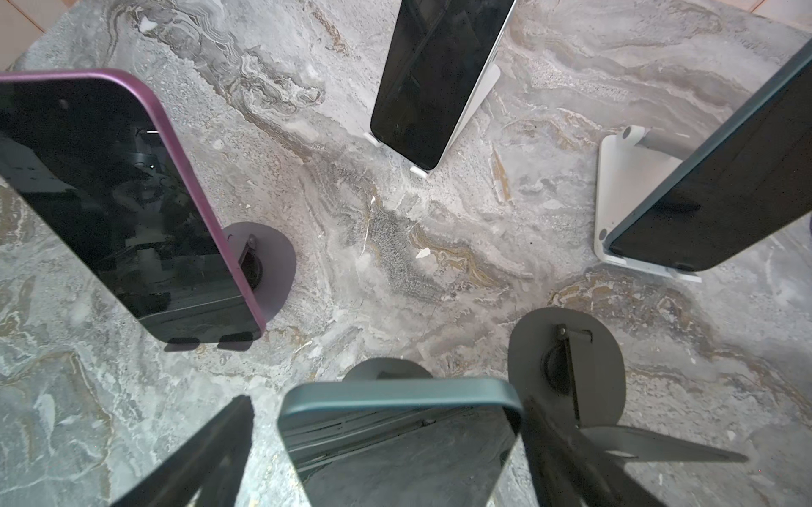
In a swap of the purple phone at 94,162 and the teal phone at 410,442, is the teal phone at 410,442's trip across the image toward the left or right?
left

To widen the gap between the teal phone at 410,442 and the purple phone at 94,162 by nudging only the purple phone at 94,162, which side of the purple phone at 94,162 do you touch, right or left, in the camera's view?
right

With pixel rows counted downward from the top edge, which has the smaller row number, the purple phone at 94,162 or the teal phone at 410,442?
the purple phone

